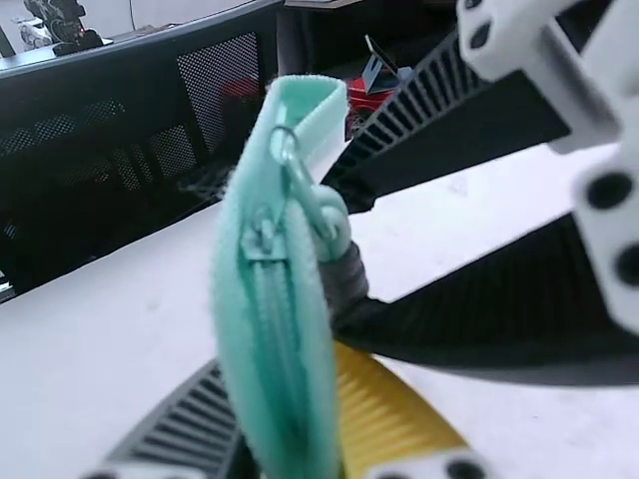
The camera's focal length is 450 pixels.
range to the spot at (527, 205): 0.41 metres.
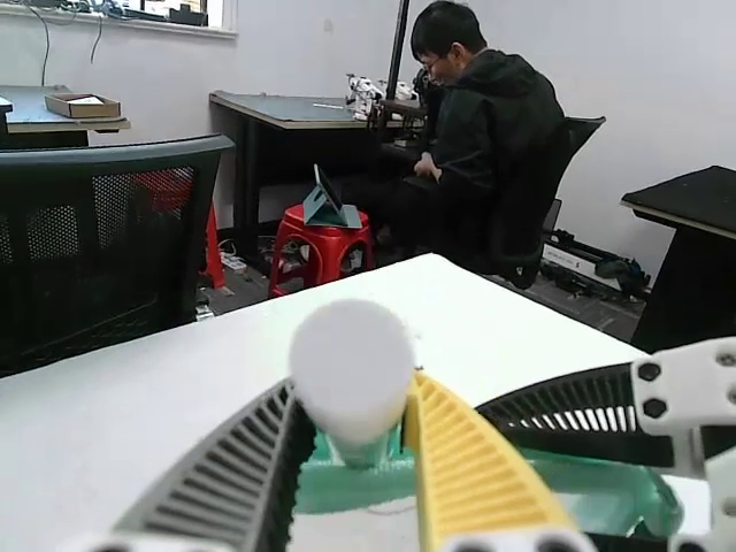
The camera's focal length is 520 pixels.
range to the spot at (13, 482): 0.35 metres.
